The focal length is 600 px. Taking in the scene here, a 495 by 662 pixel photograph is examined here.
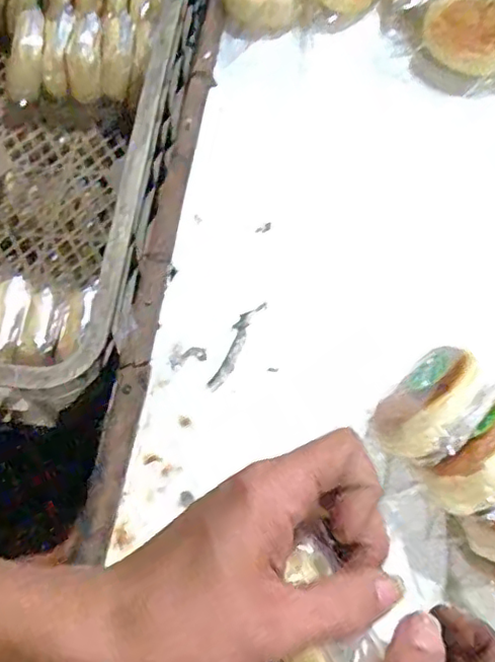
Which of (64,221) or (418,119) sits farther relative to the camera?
(64,221)

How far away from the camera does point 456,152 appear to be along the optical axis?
55.3 centimetres

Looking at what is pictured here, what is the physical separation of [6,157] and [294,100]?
36.2 centimetres

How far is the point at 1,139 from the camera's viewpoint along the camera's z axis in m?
0.71

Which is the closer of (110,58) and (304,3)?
(304,3)

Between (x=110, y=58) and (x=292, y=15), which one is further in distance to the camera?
(x=110, y=58)

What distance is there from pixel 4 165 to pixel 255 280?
0.40 metres

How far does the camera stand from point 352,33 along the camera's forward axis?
1.922 feet

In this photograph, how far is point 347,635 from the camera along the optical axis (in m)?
0.23

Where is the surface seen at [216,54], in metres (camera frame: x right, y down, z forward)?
(-0.030, -0.267, 0.572)

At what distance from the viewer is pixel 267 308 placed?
0.48 m

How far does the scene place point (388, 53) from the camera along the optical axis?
0.58m

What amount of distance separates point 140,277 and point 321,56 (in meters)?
0.29

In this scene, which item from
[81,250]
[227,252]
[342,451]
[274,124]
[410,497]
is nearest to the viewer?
[342,451]

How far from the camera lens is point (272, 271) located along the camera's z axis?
490mm

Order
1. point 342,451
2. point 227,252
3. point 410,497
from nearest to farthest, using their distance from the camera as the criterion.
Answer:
point 342,451
point 410,497
point 227,252

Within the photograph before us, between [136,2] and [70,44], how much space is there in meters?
0.10

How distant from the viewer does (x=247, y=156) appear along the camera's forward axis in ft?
1.74

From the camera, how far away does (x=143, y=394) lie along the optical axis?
43.4cm

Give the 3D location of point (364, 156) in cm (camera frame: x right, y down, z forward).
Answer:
(10.8, -16.1, 54.9)

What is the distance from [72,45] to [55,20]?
7.0cm

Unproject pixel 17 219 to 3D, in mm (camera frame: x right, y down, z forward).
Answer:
(-256, -124, 670)

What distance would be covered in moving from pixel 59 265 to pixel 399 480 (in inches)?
16.64
